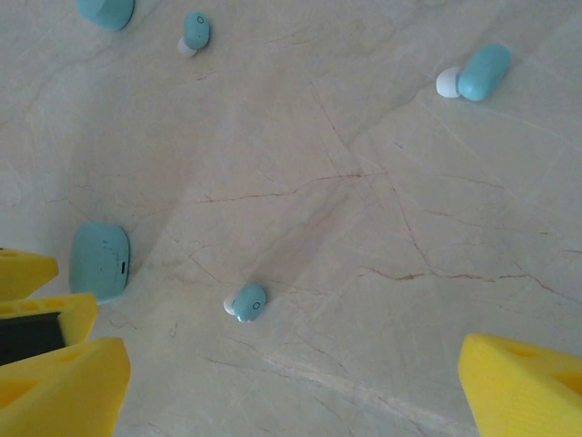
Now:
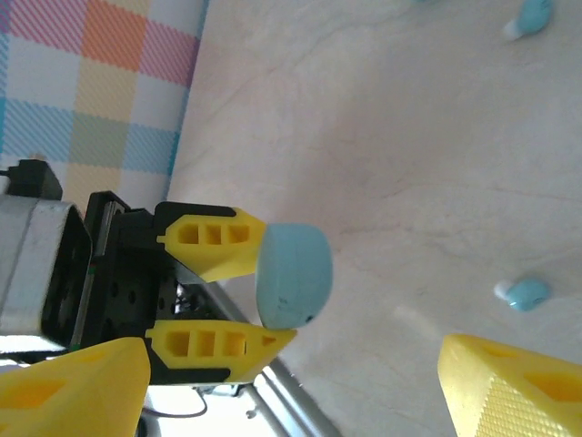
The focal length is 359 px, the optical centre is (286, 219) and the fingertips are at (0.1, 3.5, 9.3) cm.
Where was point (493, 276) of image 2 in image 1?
[225, 293]
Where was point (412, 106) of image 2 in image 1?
[130, 136]
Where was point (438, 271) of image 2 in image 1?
[182, 304]
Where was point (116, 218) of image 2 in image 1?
out of view
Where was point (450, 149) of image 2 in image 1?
[167, 171]
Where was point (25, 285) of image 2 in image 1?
out of view
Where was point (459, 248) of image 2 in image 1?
[193, 272]
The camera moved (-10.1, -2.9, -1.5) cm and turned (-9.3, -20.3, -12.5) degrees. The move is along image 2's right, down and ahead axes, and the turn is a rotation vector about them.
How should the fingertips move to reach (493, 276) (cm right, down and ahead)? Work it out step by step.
In image 1: (225, 293)
Lens distortion: small
Corrected for the turn = (225, 293) rotated by (9.3, 20.3, 12.5) degrees = (345, 233)
Shift in x = 345 - 493 = -148 px
Pixels from centre = 345 - 286 = 59 px
Depth = (focal length * move right - pixels from centre * move ahead) / shift = (359 * (-10.1) - 59 * (-1.5)) / (-148) = (-3625.9 - (-88.5)) / (-148) = -3537.4 / (-148) = 23.9 cm
Right of the camera = (x - centre x) * depth / focal length = (493 - 286) * 23.9 / 359 = 13.8 cm
Down from the camera = (y - centre y) * depth / focal length = (276 - 219) * 23.9 / 359 = 3.8 cm
Offset = (right, down, depth) - fingertips = (13.8, 3.8, 23.9) - (0.1, 3.5, 9.3) = (13.7, 0.3, 14.6) cm
Between the fingers? no
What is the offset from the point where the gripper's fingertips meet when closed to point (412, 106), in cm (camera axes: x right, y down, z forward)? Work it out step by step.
In image 1: (130, 136)
Lens distortion: small
Corrected for the turn = (130, 136) rotated by (9.3, 20.3, 12.5) degrees = (288, 62)
Shift in x = 288 - 412 = -124 px
Pixels from centre = 288 - 286 = 2 px
Depth = (focal length * move right - pixels from centre * move ahead) / shift = (359 * (-10.1) - 2 * (-1.5)) / (-124) = (-3625.9 - (-3)) / (-124) = -3622.9 / (-124) = 29.2 cm
Right of the camera = (x - centre x) * depth / focal length = (412 - 286) * 29.2 / 359 = 10.2 cm
Down from the camera = (y - centre y) * depth / focal length = (106 - 219) * 29.2 / 359 = -9.2 cm
Offset = (right, down, depth) - fingertips = (10.2, -9.2, 29.2) - (0.1, 3.5, 9.3) = (10.1, -12.7, 19.9) cm
Between the fingers? no
